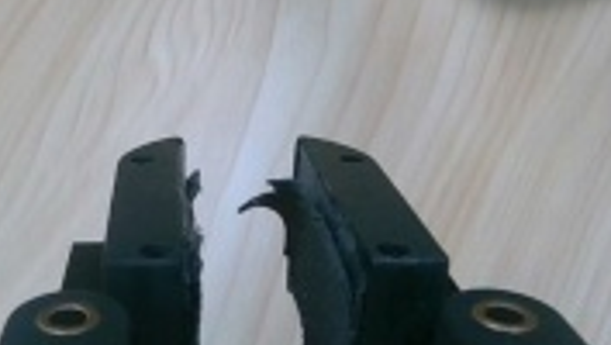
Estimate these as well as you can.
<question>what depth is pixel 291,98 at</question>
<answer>220 mm.</answer>
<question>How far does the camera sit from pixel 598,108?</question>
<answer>209 mm.</answer>
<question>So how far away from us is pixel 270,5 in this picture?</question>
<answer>237 mm.</answer>
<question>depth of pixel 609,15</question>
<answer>223 mm.</answer>
